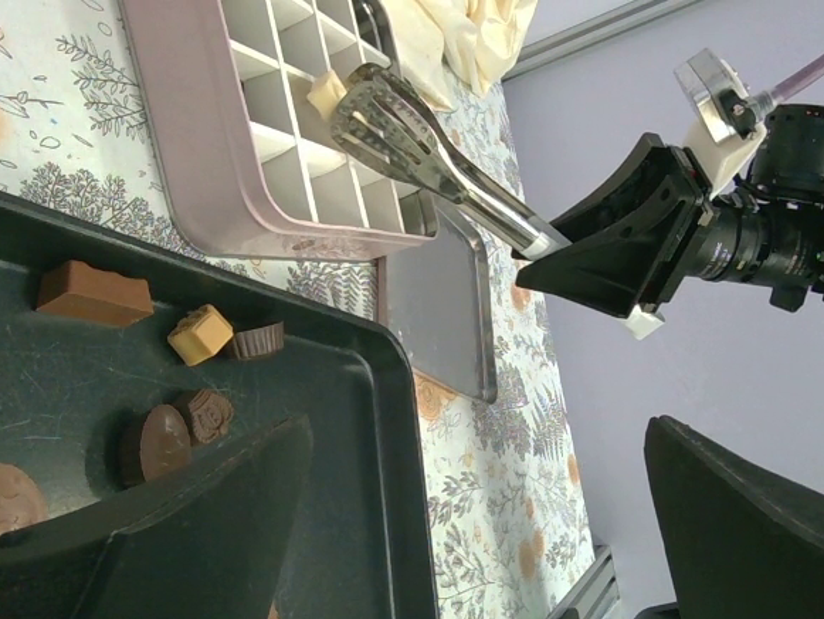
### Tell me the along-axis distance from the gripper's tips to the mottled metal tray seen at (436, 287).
Around 30.5 cm

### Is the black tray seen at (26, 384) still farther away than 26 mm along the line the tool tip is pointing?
Yes

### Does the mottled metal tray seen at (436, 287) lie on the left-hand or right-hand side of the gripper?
Left

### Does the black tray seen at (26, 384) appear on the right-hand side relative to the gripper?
No

